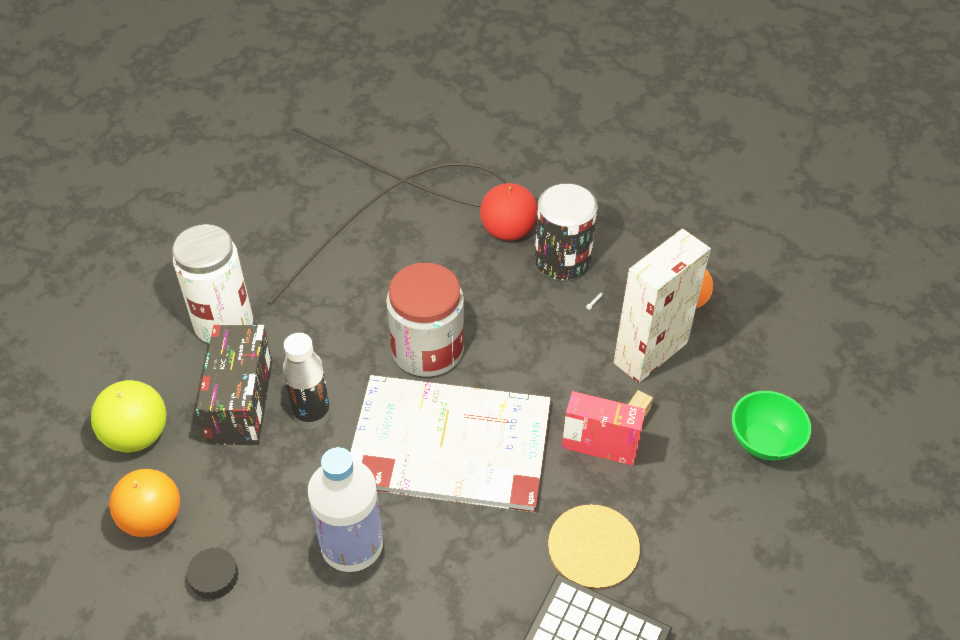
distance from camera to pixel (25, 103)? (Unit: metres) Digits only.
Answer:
1.65
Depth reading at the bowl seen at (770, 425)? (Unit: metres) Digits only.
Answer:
1.29
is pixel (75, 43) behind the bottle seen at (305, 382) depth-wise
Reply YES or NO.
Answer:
YES
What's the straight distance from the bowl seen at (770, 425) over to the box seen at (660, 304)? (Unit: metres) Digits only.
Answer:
0.21
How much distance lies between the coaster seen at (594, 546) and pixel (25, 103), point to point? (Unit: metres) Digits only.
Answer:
1.09
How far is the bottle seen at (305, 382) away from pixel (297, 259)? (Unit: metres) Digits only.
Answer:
0.29
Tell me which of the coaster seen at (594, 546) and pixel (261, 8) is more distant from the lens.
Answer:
pixel (261, 8)
